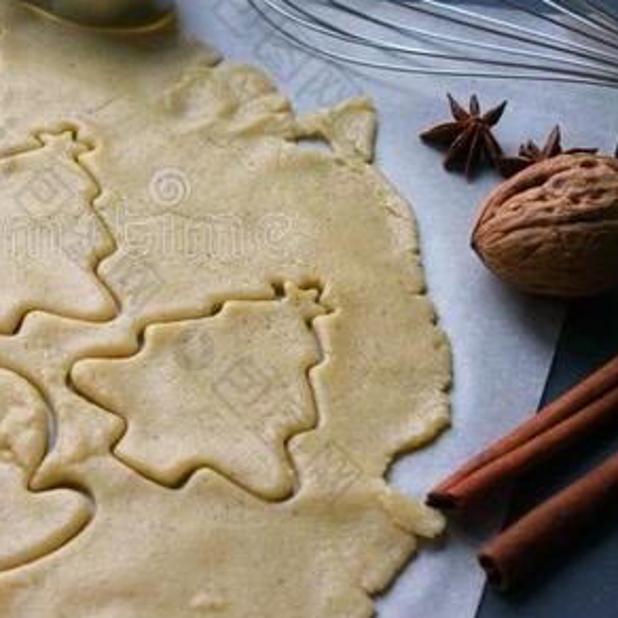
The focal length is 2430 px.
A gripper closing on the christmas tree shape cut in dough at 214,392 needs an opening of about 4 cm.
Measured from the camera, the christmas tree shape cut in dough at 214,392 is 52 cm away.
